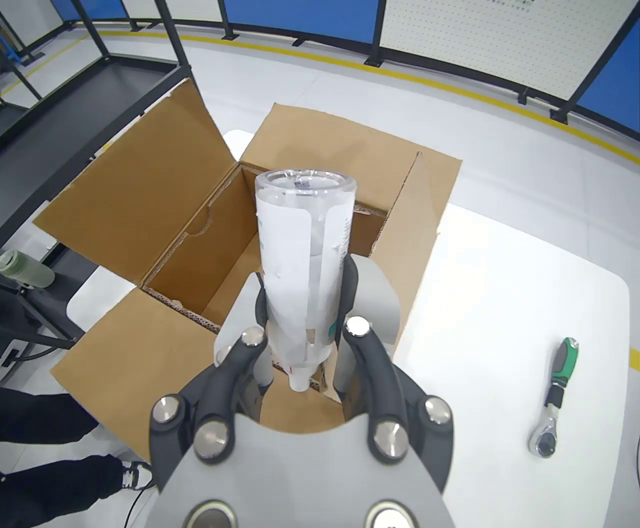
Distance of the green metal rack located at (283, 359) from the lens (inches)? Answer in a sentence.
This image doesn't seem to have a green metal rack in it.
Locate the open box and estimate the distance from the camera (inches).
(164, 199), 11.6 inches
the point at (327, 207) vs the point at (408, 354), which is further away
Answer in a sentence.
The farther one is the point at (408, 354).
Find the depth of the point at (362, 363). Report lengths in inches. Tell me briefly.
Roughly 2.9 inches from the viewpoint.
